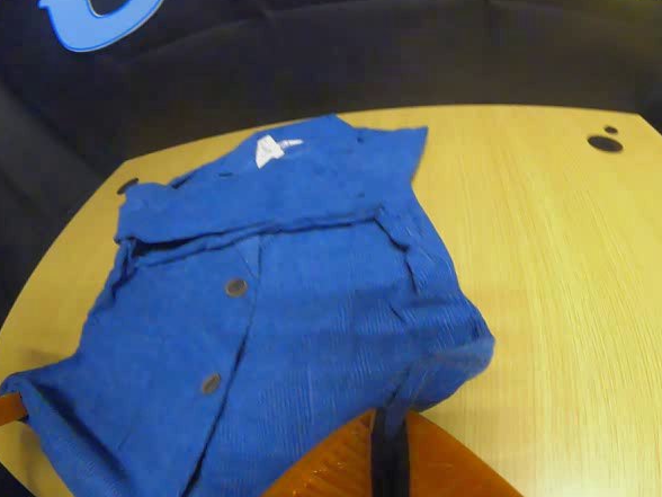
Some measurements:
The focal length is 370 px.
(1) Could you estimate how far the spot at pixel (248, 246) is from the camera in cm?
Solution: 38.2
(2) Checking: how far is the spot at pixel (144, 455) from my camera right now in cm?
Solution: 22.4
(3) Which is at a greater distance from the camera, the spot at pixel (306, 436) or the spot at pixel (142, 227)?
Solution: spot at pixel (142, 227)
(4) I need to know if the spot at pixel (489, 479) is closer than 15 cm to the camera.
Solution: yes
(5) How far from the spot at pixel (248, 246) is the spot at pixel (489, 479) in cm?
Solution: 34.0
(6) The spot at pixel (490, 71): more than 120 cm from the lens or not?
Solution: no
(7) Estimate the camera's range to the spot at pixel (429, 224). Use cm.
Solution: 33.3
